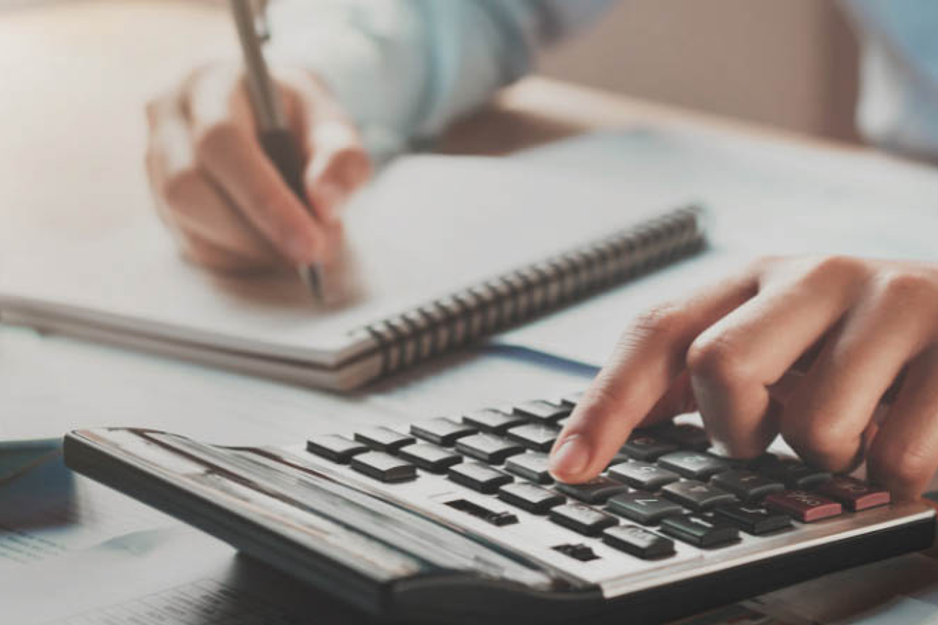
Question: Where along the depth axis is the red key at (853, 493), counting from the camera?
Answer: approx. 44.2 centimetres

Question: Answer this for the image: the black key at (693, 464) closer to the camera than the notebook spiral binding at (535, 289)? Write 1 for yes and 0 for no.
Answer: 1

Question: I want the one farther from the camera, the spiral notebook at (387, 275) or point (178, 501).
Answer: the spiral notebook at (387, 275)

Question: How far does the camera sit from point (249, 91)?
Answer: approx. 67.8 centimetres

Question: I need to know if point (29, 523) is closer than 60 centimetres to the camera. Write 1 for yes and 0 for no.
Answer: 1

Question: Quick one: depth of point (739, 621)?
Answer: approx. 41.0 centimetres

